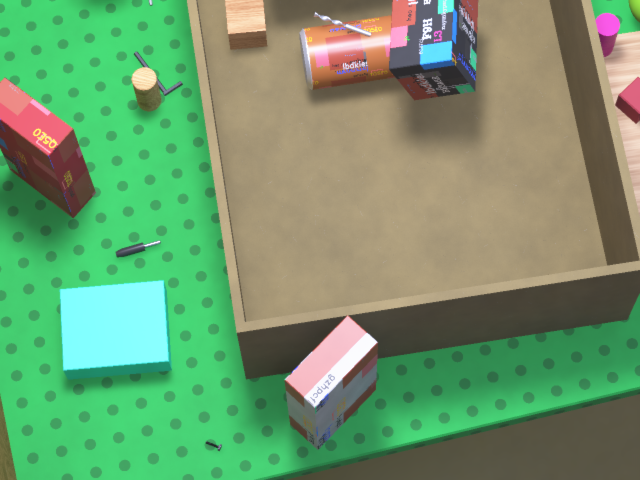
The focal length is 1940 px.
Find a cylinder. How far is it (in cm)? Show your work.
Location: (607, 31)
Edge pixels: (605, 13), (613, 47)
Apparent span = sqrt((613 - 605)**2 + (47 - 13)**2) = 35 px
Actual span ~ 3.9 cm
Depth = focal length * actual span / apparent span = 1940 * 3.9 / 35 = 216.2 cm
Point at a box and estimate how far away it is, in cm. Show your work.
Location: (115, 330)
Edge pixels: (62, 334), (168, 325)
Apparent span = sqrt((168 - 62)**2 + (334 - 325)**2) = 106 px
Actual span ~ 10.9 cm
Depth = focal length * actual span / apparent span = 1940 * 10.9 / 106 = 199.5 cm
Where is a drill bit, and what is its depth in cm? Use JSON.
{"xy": [345, 25], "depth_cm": 204.5}
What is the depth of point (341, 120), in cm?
209.0
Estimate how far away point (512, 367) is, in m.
2.000
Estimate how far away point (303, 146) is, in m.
2.081
